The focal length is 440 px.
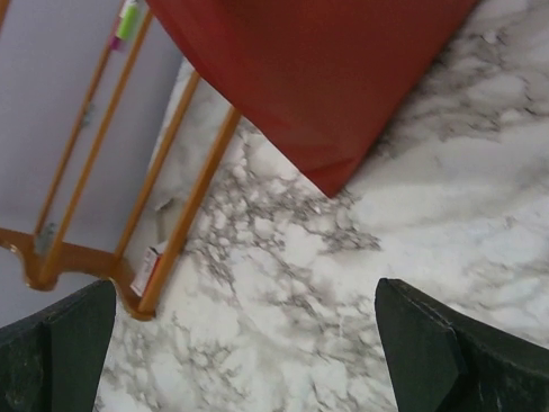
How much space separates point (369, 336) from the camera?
356 millimetres

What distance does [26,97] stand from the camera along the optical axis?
69.7cm

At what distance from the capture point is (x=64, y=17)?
0.713 metres

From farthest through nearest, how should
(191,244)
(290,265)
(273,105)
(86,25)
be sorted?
(86,25) > (191,244) > (290,265) > (273,105)

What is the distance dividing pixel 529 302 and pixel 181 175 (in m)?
0.520

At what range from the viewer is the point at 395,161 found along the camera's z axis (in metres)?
0.387

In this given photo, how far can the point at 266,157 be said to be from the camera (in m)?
0.535

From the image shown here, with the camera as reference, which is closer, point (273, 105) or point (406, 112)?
point (273, 105)

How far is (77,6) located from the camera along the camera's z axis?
72.1 cm

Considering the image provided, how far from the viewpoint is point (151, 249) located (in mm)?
648

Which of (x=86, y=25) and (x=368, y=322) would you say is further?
(x=86, y=25)

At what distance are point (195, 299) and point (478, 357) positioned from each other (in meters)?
0.514

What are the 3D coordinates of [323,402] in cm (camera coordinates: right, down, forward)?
(4.2, 16.8, 37.0)

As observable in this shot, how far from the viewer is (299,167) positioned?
0.384m

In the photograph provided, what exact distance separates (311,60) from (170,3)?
0.089 metres

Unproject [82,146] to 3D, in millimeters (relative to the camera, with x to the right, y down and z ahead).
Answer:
(-276, -85, 634)

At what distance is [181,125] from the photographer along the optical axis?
0.733 m

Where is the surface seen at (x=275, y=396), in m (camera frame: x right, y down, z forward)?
(0.001, 0.183, 0.414)

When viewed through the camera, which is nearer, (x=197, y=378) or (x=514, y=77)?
(x=514, y=77)

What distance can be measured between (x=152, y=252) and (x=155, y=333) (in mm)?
117

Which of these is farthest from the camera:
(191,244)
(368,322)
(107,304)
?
(191,244)

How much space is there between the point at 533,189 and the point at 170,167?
1.804 feet

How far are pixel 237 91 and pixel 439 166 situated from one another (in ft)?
0.562
